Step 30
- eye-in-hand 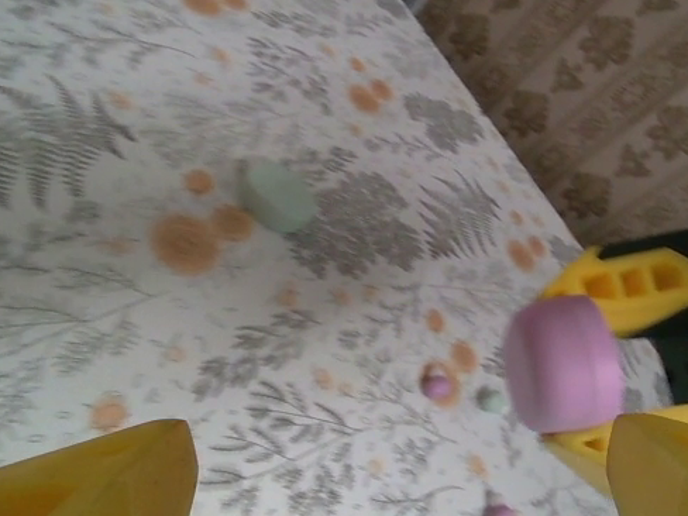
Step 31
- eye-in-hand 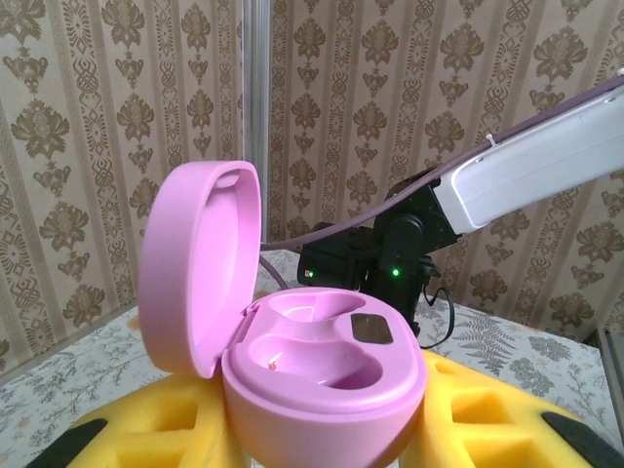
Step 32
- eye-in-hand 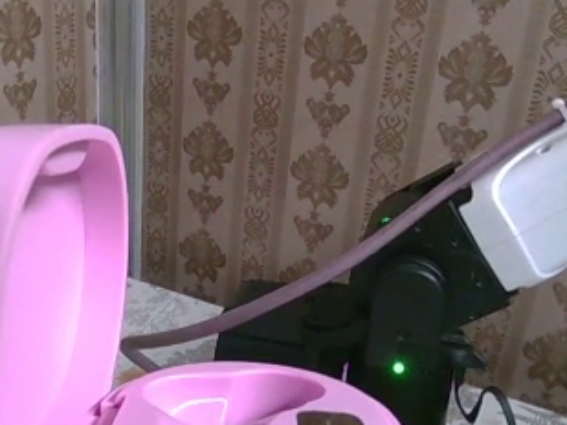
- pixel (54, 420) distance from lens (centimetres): 9
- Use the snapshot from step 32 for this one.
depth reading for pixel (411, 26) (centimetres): 71
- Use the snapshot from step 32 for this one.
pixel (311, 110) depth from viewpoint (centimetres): 78
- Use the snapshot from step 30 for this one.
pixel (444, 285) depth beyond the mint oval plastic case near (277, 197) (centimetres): 9
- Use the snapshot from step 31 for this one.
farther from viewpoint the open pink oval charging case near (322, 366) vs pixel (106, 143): pixel (106, 143)
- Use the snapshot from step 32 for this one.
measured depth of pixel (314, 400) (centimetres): 10
